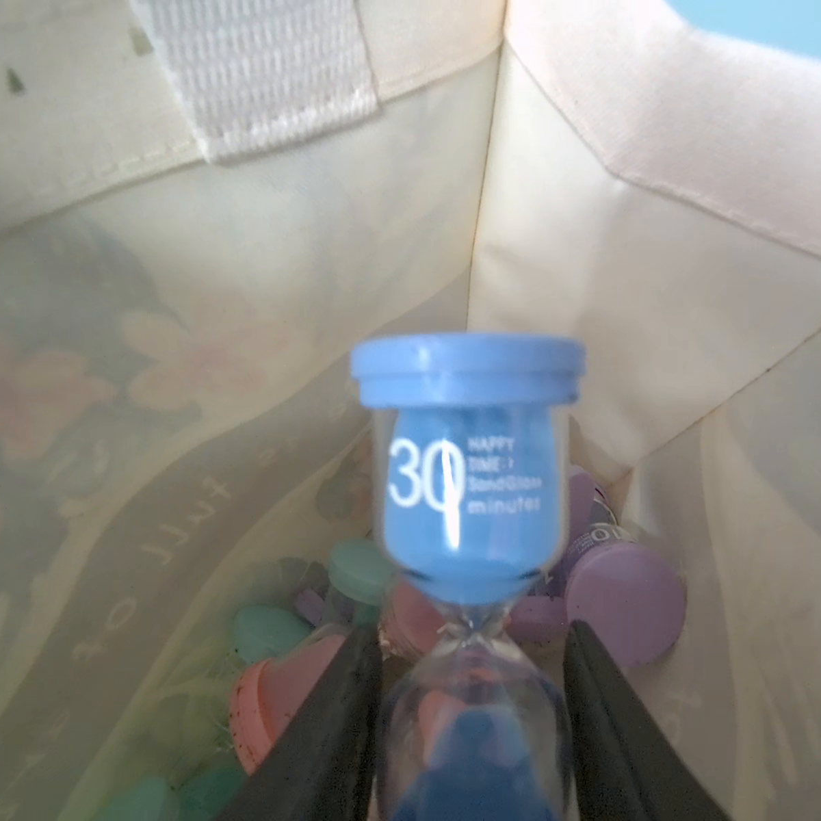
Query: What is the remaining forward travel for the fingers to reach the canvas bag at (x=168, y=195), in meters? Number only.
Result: 0.038
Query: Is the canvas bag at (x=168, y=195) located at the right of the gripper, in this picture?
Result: no
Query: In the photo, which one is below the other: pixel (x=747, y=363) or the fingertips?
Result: the fingertips
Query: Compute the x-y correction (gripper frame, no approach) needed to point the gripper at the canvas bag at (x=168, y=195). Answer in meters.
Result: left 0.064; up 0.080
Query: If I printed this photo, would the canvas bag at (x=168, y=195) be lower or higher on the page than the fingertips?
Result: higher
